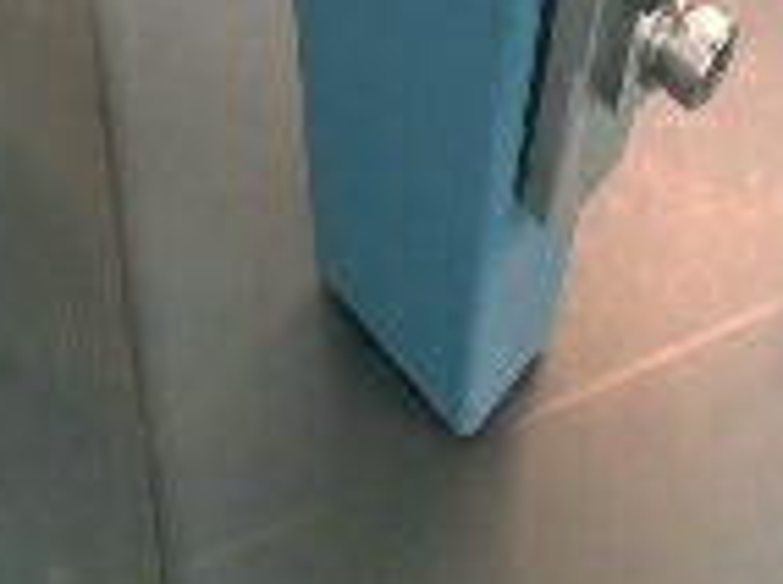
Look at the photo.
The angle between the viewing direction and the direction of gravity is 32 degrees.
